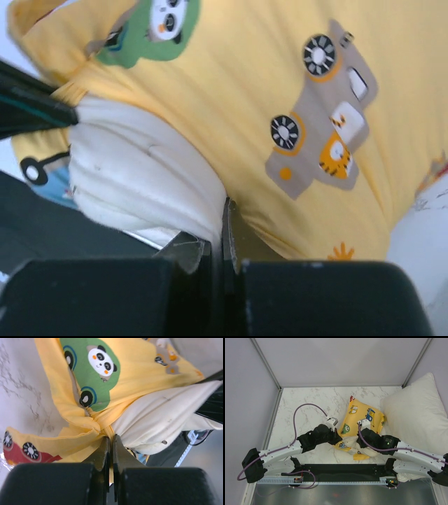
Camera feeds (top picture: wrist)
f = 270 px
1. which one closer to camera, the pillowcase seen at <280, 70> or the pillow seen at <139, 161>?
The pillow is closer.
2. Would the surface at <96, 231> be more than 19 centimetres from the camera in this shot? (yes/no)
yes
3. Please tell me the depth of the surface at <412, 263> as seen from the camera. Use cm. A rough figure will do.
Close to 27 centimetres.
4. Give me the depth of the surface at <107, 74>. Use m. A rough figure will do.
0.15 metres from the camera.
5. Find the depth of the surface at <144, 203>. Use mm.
That's 108 millimetres.
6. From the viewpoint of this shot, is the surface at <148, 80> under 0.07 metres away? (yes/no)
no
